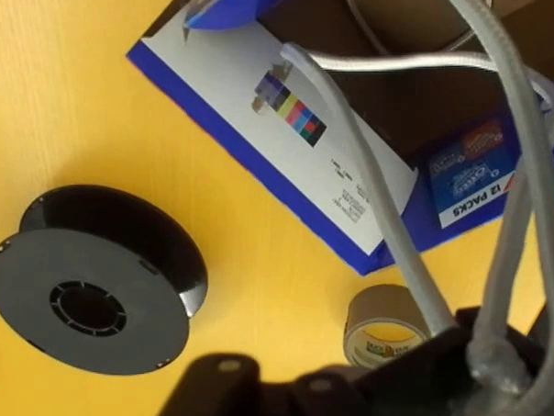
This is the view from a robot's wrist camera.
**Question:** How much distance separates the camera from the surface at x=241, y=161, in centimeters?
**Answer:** Measured from the camera, the surface at x=241, y=161 is 33.6 centimeters away.

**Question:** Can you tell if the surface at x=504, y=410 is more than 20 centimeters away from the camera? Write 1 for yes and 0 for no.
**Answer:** 0

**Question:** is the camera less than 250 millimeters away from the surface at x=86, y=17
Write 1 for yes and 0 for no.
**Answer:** 0

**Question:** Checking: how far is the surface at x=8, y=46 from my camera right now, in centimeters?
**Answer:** The z-distance from the camera to the surface at x=8, y=46 is 59.5 centimeters.

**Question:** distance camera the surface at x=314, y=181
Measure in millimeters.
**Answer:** The surface at x=314, y=181 appears at a camera distance of 354 millimeters.

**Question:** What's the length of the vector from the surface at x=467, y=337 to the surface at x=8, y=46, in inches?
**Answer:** The actual distance between the surface at x=467, y=337 and the surface at x=8, y=46 is close to 21.6 inches.

